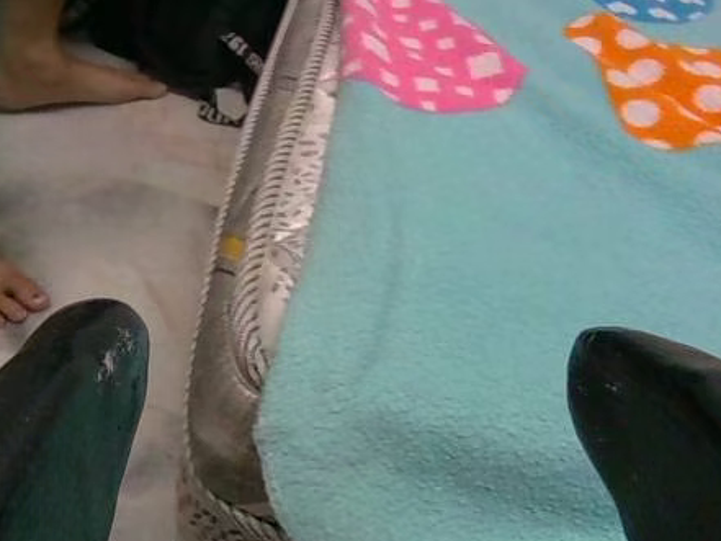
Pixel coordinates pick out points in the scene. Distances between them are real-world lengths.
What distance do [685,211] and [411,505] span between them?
0.200m

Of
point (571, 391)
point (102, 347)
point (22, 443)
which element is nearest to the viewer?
point (22, 443)

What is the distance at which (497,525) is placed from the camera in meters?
0.216

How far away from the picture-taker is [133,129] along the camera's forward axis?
978 mm

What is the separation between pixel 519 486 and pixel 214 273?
0.156m

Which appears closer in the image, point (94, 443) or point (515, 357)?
point (94, 443)

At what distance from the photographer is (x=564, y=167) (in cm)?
33.0

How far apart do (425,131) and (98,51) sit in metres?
0.933

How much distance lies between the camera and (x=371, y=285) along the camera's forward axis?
25.1 cm

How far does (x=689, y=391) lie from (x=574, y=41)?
0.398m

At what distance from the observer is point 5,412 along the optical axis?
0.214 ft

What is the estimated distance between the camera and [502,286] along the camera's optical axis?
0.264 metres

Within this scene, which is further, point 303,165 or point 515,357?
point 303,165

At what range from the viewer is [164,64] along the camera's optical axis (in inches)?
41.09

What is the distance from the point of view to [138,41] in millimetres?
1047

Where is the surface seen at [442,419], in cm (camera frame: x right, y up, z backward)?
(2.7, -4.9, -21.8)

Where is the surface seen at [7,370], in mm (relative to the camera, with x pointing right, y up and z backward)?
(-41, -11, -73)

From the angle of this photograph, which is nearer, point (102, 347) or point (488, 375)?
point (102, 347)

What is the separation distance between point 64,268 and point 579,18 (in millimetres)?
636

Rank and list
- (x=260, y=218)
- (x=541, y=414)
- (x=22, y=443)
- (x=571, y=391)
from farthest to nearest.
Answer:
(x=260, y=218)
(x=541, y=414)
(x=571, y=391)
(x=22, y=443)

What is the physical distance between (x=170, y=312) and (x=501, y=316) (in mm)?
598

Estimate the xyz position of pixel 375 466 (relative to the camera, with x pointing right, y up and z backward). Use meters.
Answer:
(0.005, -0.063, -0.212)

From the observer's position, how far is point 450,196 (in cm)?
30.0
